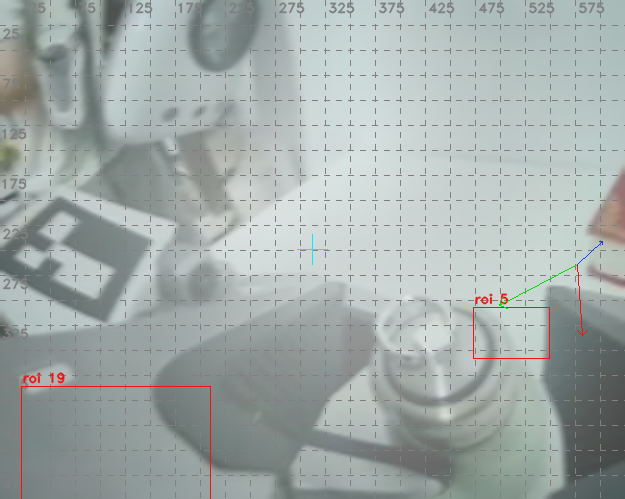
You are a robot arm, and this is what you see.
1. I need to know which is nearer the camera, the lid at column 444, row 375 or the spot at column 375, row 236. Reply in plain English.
The lid at column 444, row 375.
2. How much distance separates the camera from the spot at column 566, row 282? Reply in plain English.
I'd estimate 0.237 meters.
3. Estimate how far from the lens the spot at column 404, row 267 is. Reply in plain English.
Depth: 0.350 meters.
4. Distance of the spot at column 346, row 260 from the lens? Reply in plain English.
About 0.402 meters from the camera.
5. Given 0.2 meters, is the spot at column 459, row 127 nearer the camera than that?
No.
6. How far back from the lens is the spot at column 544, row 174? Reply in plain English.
The depth is 0.346 meters.
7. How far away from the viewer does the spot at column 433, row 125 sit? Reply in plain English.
That's 0.462 meters.
